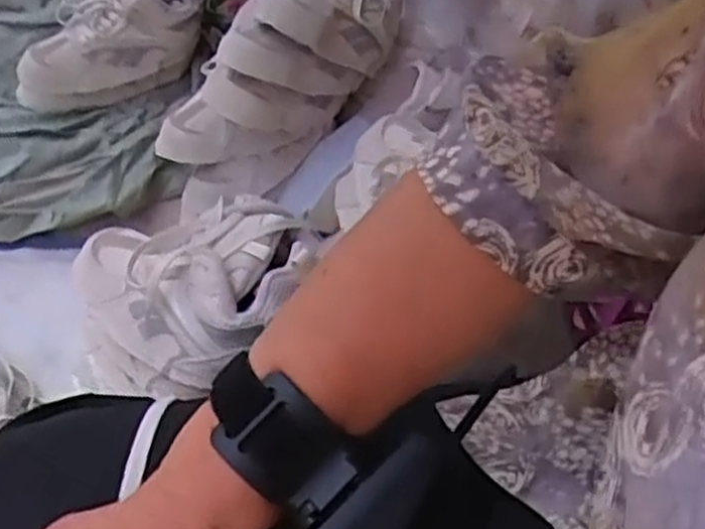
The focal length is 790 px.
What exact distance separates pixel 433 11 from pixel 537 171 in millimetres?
790

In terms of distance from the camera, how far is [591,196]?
0.259m

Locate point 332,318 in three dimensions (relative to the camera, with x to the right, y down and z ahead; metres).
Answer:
(-0.007, 0.020, 0.292)

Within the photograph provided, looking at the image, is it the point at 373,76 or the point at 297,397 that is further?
the point at 373,76

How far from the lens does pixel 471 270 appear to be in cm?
28.6

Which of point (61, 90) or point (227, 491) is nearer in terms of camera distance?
point (227, 491)

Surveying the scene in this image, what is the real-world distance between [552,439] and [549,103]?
5.79 inches

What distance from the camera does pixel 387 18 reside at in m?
0.898

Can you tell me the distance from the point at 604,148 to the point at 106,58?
2.934 feet

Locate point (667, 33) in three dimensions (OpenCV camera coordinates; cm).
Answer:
(10.2, -7.5, 25.5)

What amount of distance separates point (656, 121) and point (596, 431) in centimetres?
14.5

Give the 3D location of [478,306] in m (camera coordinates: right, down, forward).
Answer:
(0.047, 0.016, 0.296)

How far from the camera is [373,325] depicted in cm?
29.1

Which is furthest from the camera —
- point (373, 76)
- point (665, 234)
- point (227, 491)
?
point (373, 76)

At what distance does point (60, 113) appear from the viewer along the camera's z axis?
103.9 cm

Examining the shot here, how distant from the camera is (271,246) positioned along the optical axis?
0.567 meters

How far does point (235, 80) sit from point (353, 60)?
0.154 meters

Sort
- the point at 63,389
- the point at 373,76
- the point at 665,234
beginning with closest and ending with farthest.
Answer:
the point at 665,234 < the point at 63,389 < the point at 373,76

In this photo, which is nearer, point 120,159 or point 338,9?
point 338,9

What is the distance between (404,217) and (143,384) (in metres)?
0.375

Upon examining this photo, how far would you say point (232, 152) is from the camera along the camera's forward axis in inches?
34.28

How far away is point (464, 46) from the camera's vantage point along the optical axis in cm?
98.2

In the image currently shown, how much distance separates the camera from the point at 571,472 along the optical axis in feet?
1.048
